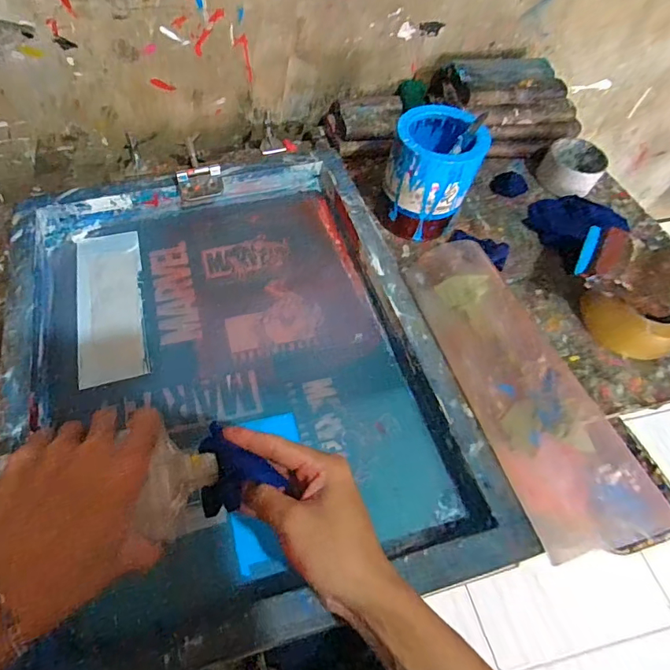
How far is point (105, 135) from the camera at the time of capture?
66.9cm

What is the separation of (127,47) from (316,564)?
654 mm

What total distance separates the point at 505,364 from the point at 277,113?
1.688 ft

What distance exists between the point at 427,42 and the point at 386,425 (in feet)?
1.949

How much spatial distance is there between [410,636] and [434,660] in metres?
0.021

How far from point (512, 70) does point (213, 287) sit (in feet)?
1.876

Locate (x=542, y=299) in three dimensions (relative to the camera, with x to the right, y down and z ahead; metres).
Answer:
(0.255, -0.048, 0.631)

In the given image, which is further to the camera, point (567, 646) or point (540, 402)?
point (567, 646)

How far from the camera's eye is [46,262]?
55.3cm

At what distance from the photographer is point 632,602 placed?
44.20 inches

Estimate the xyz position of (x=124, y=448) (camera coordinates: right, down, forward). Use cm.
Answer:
(-13.2, 7.0, 27.9)

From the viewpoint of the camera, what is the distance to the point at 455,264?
0.648 m

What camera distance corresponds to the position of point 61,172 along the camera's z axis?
2.263 ft

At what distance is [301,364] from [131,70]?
0.479 metres

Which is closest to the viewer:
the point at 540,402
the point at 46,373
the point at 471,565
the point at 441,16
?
the point at 471,565

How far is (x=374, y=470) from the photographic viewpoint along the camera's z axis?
49.6 centimetres

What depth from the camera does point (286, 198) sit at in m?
0.696

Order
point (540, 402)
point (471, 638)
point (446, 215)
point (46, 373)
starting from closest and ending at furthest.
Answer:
point (46, 373)
point (540, 402)
point (446, 215)
point (471, 638)

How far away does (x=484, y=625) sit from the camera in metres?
1.028

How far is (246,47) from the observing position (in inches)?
24.80

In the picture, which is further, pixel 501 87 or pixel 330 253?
pixel 501 87

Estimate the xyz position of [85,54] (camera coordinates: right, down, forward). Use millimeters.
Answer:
(-337, -379, 565)

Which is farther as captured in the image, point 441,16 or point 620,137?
point 620,137
